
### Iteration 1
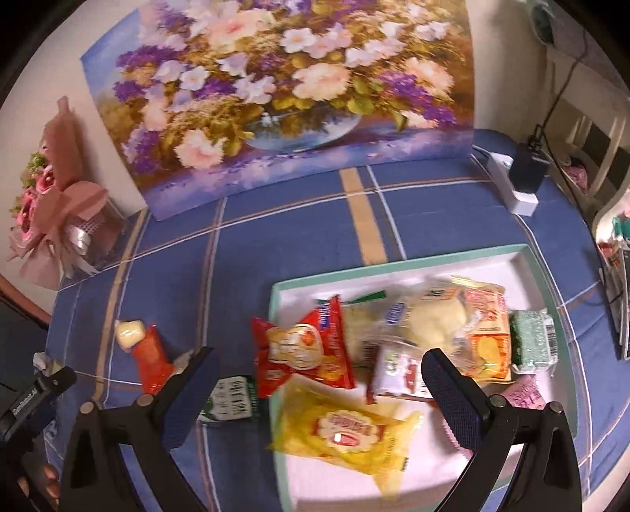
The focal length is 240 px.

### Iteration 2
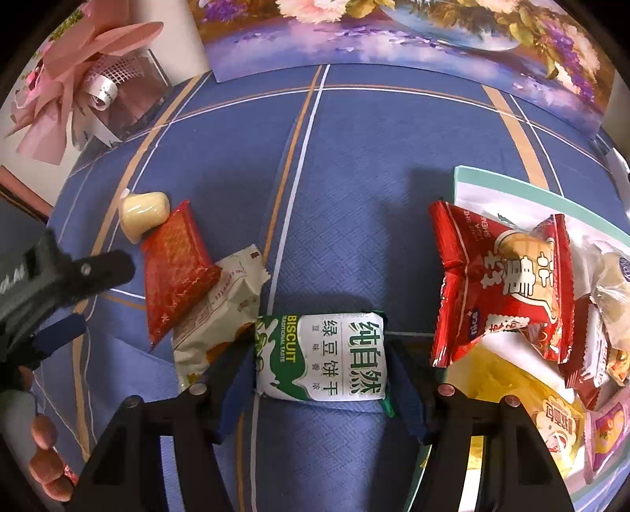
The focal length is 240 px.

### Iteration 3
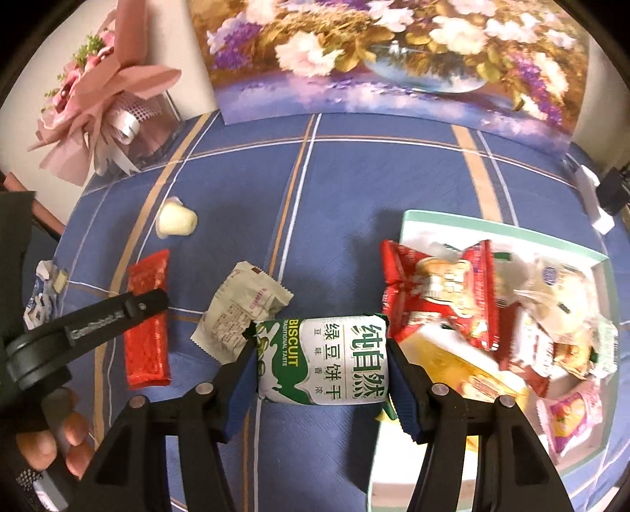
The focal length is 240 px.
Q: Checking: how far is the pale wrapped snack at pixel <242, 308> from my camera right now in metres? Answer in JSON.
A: {"estimate_m": 0.182}
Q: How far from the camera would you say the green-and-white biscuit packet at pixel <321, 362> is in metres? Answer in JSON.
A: {"estimate_m": 0.100}
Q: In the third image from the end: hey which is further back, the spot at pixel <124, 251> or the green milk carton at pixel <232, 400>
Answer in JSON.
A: {"estimate": "spot at pixel <124, 251>"}
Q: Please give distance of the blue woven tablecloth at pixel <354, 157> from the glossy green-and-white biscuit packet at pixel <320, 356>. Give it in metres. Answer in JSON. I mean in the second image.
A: {"estimate_m": 0.137}
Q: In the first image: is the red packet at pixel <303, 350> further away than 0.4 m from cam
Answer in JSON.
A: {"estimate": false}
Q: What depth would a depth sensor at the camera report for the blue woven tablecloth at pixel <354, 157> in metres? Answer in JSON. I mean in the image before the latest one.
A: {"estimate_m": 0.160}
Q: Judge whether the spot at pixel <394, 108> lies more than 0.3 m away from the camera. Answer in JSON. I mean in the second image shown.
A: {"estimate": false}
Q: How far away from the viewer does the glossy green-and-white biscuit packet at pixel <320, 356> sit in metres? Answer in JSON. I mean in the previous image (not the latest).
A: {"estimate_m": 0.103}
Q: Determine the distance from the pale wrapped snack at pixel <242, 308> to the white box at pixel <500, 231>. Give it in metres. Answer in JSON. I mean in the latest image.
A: {"estimate_m": 0.231}
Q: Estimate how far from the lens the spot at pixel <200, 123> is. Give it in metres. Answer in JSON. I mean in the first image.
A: {"estimate_m": 0.271}
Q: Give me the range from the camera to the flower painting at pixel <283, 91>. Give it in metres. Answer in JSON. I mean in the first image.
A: {"estimate_m": 0.253}
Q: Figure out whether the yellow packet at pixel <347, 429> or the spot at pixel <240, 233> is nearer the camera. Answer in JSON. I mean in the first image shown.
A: {"estimate": "yellow packet at pixel <347, 429>"}
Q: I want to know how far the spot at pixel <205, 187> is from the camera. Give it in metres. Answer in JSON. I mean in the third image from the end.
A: {"estimate_m": 0.354}
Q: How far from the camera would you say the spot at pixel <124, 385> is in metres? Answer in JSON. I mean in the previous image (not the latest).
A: {"estimate_m": 0.139}
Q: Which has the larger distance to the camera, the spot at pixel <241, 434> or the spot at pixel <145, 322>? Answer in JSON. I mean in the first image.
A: {"estimate": "spot at pixel <145, 322>"}
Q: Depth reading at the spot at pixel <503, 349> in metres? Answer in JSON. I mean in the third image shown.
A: {"estimate_m": 0.121}
